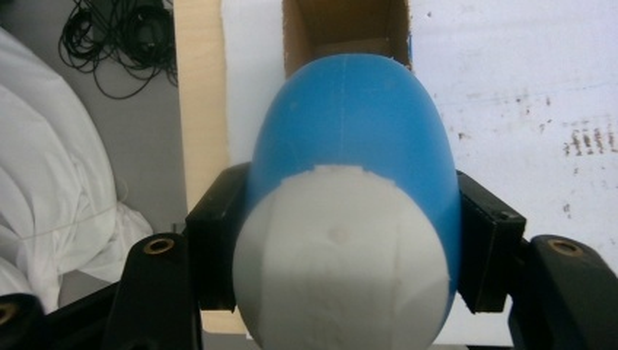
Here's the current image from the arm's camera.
1. Which is the far one, the surface at (491, 148) or the surface at (53, 26)?
surface at (53, 26)
2. Estimate the real-world distance between the surface at (121, 63) and the surface at (158, 295). Give it in cm.
147.4
3. Determine whether the surface at (158, 295) or the surface at (80, 78) is closer to the camera.
surface at (158, 295)
4. Which one is closer to the lens, the surface at (131, 267) or the surface at (121, 63), in this image?
surface at (131, 267)
